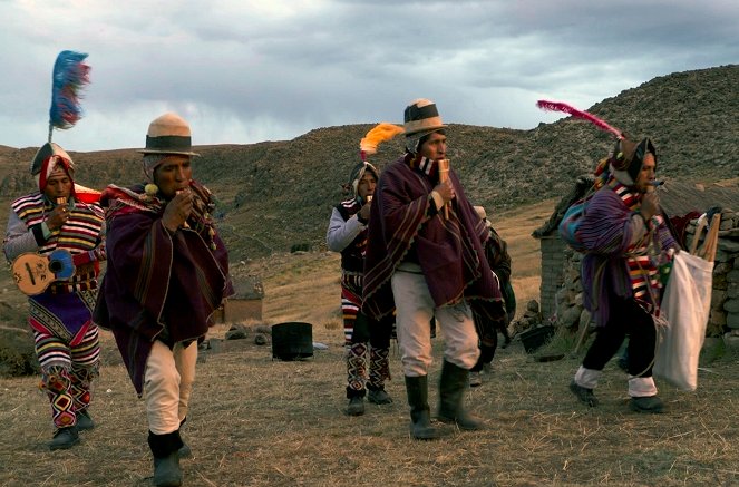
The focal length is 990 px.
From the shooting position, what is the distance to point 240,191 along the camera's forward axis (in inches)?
3031

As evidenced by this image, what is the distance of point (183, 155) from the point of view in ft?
18.0

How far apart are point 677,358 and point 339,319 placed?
51.8 ft

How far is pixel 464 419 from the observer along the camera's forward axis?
6.43 m

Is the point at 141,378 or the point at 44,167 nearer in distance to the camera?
the point at 141,378

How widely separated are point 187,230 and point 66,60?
88.8 inches

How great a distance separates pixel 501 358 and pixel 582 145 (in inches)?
1701

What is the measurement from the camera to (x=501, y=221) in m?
40.5

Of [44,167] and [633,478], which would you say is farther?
[44,167]

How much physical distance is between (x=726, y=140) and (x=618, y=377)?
41.0 m

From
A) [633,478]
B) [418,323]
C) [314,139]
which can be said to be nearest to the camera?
[633,478]

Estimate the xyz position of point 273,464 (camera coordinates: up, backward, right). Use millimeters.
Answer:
(-1301, -5809, -565)

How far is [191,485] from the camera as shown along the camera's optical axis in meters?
5.48

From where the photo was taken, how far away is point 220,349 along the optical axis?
609 inches

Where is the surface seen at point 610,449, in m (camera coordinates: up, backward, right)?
(-1.20, -5.73, 1.40)

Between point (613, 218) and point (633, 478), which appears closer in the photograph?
point (633, 478)

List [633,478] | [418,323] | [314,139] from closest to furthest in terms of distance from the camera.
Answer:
[633,478] < [418,323] < [314,139]

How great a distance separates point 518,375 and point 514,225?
28.2 m

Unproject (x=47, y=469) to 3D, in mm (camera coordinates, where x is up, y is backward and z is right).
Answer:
(-1391, -6059, -1981)

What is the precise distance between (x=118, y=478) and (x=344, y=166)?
6225 cm

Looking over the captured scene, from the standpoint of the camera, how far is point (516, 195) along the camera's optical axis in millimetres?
48938

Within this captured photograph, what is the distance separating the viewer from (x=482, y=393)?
797cm

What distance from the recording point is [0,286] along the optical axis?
41031mm
